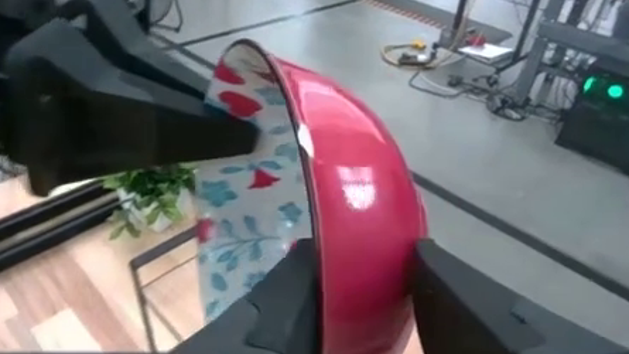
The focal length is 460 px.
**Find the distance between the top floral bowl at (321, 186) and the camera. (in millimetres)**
90

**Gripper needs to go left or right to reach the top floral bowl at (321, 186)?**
left

